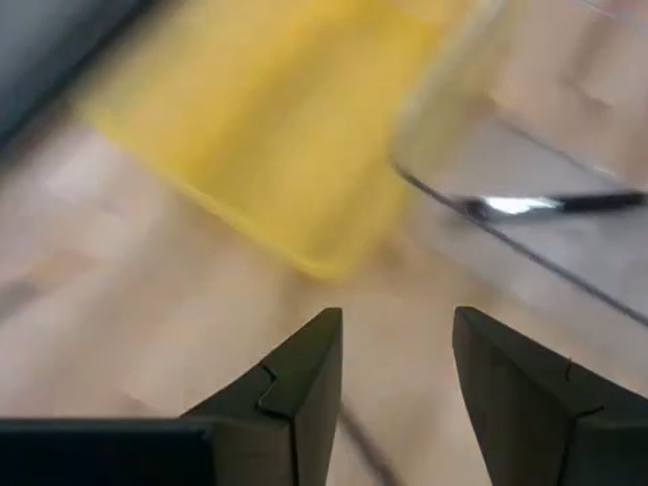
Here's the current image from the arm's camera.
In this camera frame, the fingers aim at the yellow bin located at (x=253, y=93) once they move up.
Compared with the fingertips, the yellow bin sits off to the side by 9.7 cm to the left.
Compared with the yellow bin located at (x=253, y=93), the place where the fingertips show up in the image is lower.
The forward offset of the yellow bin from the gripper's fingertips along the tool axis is 27.4 cm.
